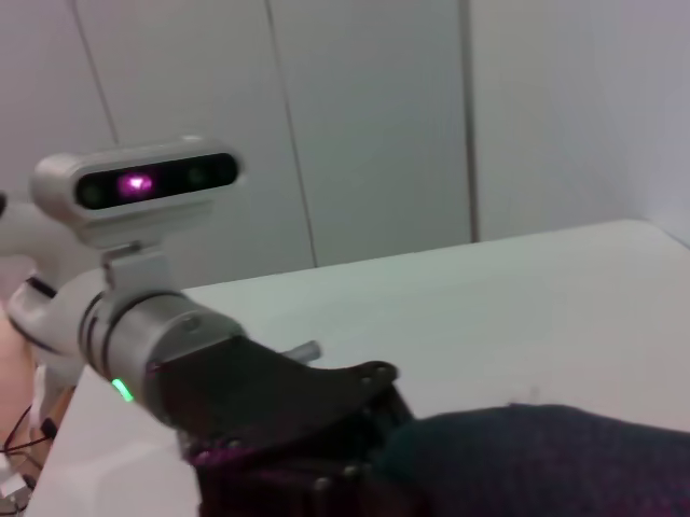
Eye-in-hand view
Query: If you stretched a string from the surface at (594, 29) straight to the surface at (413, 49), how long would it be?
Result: 63 cm
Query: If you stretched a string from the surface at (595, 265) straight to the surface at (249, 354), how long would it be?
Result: 47 cm
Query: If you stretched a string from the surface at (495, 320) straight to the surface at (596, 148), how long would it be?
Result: 36 cm
